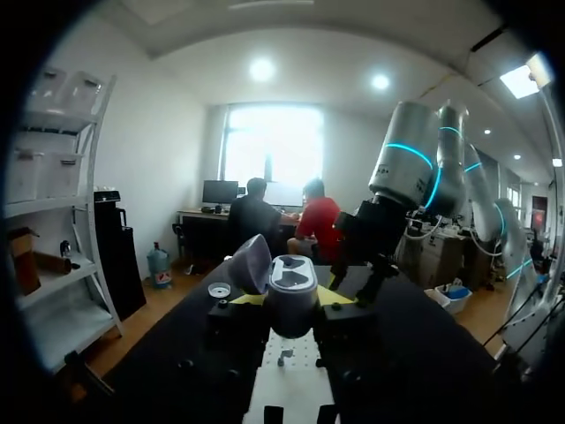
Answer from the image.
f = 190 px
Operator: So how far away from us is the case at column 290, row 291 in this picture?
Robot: Roughly 8.4 cm.
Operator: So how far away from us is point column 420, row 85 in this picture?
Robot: Roughly 142.3 cm.
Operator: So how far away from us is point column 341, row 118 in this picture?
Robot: Roughly 259.4 cm.
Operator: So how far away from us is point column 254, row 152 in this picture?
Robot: Roughly 275.6 cm.
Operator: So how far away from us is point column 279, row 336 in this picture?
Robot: Roughly 28.9 cm.
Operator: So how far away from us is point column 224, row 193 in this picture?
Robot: Roughly 255.9 cm.
